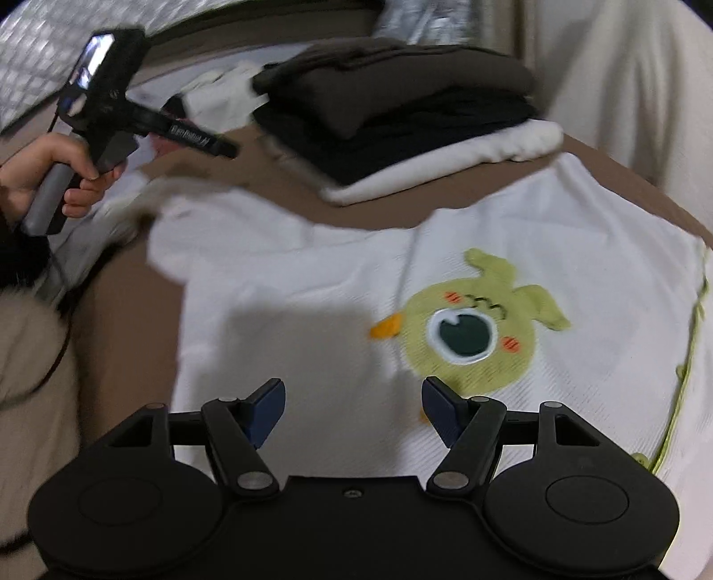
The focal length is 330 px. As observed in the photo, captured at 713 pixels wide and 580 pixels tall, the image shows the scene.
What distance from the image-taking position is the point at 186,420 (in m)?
0.085

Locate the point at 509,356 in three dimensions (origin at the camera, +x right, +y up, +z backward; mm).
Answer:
(103, -31, -193)

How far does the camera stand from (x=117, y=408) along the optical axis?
0.699 feet

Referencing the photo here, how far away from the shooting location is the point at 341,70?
238 mm

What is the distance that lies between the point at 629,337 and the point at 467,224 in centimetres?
17.7

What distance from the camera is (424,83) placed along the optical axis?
26.2 centimetres

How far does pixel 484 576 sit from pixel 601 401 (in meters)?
0.209

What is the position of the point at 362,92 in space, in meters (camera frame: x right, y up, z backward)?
(0.011, 0.192, -0.248)

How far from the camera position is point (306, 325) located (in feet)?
0.780

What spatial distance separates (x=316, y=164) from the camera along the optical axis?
11.77 inches

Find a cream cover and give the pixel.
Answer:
(623,80)

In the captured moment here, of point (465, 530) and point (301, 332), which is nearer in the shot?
point (465, 530)

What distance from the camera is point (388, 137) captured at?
0.296 metres

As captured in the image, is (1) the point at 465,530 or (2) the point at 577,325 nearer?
(1) the point at 465,530

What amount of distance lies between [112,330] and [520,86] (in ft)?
1.852

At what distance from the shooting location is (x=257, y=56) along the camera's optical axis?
0.783 m

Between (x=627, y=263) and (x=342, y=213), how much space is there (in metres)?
0.290
